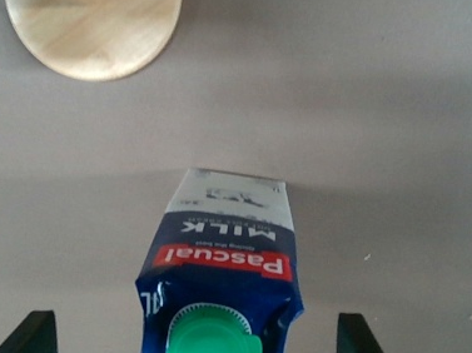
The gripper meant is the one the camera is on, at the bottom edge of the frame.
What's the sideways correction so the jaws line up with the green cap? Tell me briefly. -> 0.5 centimetres right or so.
